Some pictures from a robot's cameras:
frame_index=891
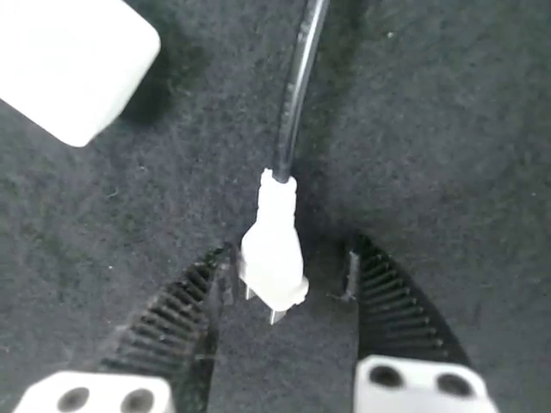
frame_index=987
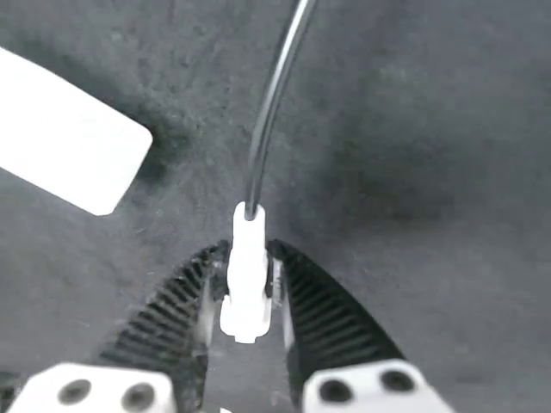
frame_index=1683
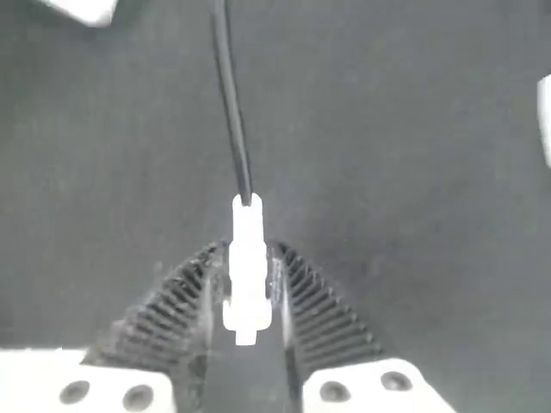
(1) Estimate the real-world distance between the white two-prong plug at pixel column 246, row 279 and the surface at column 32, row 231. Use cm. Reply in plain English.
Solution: I get 12.5 cm.
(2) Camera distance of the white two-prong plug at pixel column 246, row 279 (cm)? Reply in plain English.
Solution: I'd say 12.1 cm.
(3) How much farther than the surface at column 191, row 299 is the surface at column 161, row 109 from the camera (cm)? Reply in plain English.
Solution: Around 7.9 cm, I think.
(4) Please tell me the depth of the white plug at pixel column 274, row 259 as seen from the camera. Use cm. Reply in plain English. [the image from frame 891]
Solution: 11.3 cm from the camera.
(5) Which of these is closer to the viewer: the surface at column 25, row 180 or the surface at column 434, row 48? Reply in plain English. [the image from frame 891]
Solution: The surface at column 434, row 48 is the nearer one.
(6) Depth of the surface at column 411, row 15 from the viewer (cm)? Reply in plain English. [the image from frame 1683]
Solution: About 18.2 cm.
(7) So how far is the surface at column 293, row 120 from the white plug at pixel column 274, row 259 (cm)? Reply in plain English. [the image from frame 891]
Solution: Around 4.1 cm, point to point.
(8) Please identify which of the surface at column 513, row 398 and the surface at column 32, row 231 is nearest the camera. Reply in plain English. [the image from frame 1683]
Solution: Pretty sure it's the surface at column 32, row 231.
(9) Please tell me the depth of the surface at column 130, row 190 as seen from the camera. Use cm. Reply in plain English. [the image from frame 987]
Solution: Looks like 14.2 cm.
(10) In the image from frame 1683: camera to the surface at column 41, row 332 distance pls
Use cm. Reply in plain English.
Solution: Approximately 20.2 cm.
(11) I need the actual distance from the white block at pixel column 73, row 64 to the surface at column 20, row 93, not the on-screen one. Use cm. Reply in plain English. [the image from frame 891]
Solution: Roughly 1.4 cm.
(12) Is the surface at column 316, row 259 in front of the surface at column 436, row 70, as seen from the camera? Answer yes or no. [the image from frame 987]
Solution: no
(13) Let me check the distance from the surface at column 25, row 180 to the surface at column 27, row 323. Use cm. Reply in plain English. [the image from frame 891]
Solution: Roughly 6.3 cm in a straight line.
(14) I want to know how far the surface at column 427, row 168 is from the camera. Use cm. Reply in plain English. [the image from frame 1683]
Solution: 20.4 cm, roughly.
